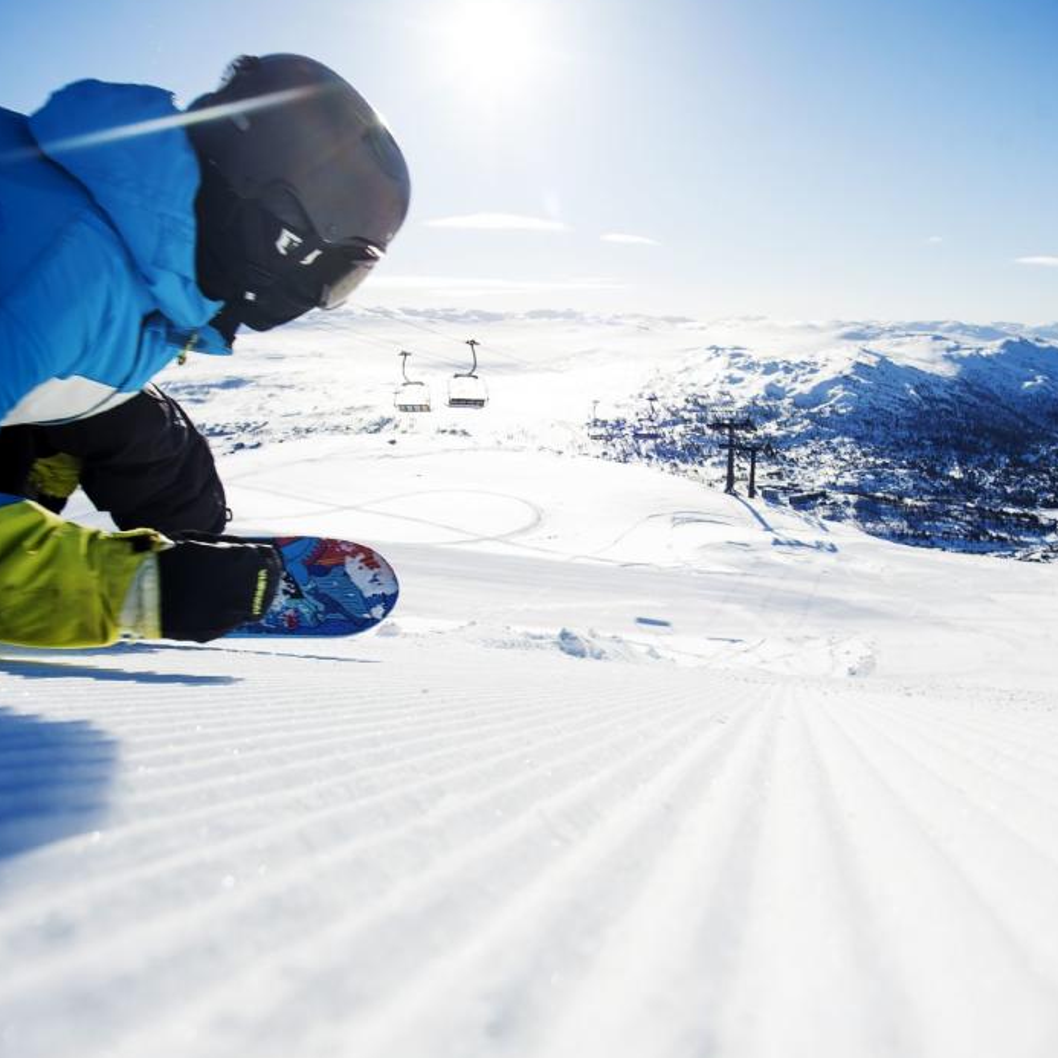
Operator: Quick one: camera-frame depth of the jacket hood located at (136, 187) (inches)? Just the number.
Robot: 33.9
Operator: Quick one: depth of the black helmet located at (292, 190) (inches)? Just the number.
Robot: 39.9
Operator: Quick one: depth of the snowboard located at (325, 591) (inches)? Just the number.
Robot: 45.3
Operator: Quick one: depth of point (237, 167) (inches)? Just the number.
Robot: 38.7
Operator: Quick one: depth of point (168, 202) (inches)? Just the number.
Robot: 34.6
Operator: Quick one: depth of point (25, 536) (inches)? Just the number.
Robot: 29.4
